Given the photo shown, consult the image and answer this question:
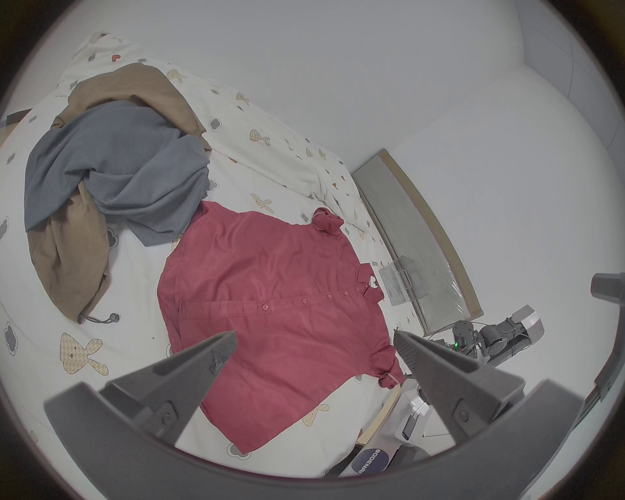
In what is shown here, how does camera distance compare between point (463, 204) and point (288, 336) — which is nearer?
point (288, 336)

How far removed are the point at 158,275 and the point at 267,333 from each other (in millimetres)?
214

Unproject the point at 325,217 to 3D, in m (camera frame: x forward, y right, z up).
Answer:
(0.591, 0.047, 0.117)

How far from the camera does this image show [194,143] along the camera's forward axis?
0.231 metres

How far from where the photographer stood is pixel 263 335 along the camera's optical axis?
28.4 centimetres

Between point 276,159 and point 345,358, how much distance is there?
66.9 centimetres

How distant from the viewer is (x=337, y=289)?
513 millimetres

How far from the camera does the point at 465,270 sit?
0.896m

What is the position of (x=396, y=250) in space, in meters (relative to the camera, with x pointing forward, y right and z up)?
(1.169, 0.619, 0.003)

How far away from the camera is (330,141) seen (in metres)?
1.084

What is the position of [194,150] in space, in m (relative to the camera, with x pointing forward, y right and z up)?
(0.232, -0.207, 0.176)

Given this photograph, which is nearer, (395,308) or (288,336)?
(288,336)

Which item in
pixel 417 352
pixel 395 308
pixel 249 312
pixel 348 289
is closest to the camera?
pixel 417 352

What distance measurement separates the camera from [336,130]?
101.4 cm

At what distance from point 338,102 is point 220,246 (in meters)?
1.093

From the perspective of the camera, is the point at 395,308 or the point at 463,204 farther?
the point at 463,204

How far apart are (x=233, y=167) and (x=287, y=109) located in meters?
0.640

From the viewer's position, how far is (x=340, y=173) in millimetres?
1075

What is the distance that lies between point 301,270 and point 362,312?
10.73 inches

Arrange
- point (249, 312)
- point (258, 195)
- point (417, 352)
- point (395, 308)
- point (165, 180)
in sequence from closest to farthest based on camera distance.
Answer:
point (417, 352) → point (165, 180) → point (249, 312) → point (258, 195) → point (395, 308)

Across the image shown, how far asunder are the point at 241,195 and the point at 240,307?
298 mm

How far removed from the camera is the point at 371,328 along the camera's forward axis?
1.732 feet

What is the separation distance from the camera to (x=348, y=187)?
1003 mm
